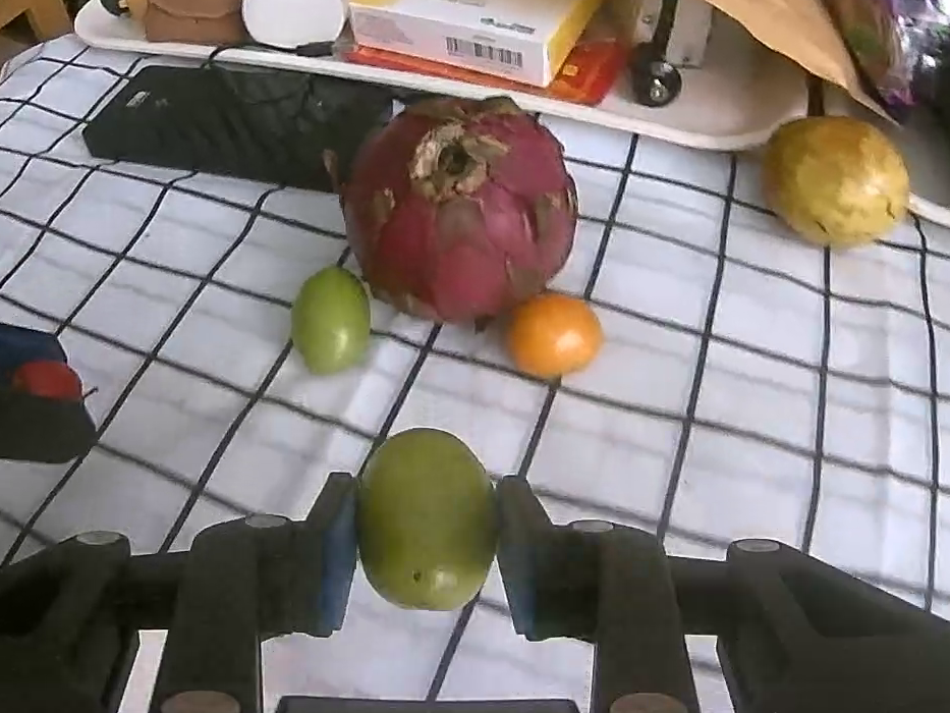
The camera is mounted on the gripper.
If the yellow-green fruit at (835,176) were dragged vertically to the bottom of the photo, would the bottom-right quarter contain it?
yes

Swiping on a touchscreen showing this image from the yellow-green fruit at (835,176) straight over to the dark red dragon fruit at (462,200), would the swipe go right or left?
left

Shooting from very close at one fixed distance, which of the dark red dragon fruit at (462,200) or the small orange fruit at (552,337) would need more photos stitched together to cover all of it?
the dark red dragon fruit

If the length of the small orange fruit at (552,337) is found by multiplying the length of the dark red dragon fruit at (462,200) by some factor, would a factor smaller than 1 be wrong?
no

